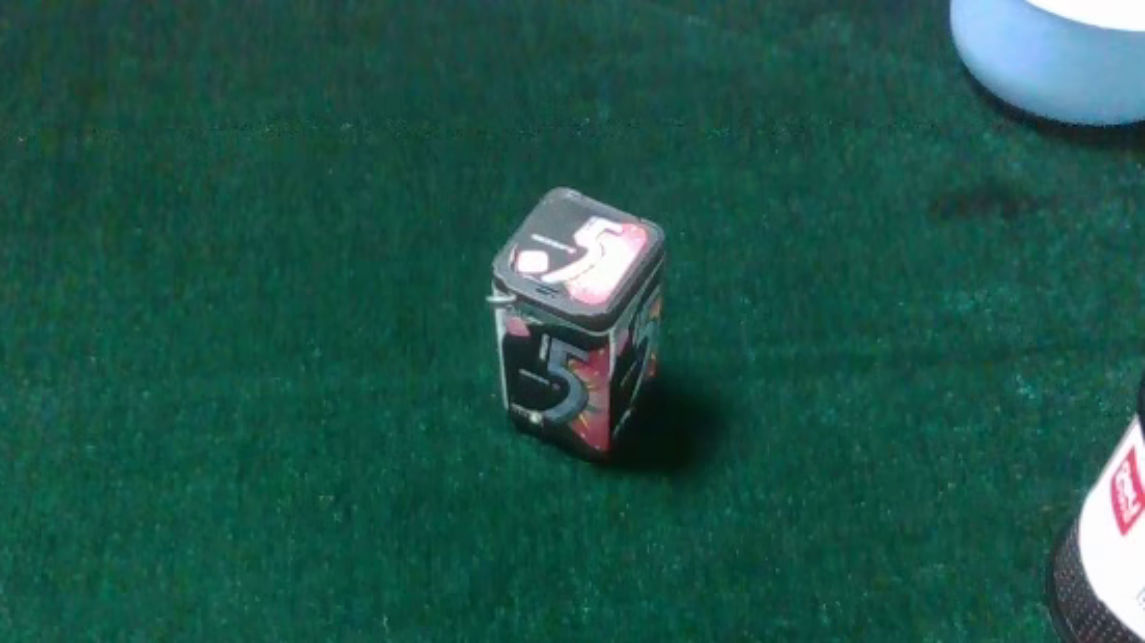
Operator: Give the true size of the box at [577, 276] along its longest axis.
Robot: 84 millimeters
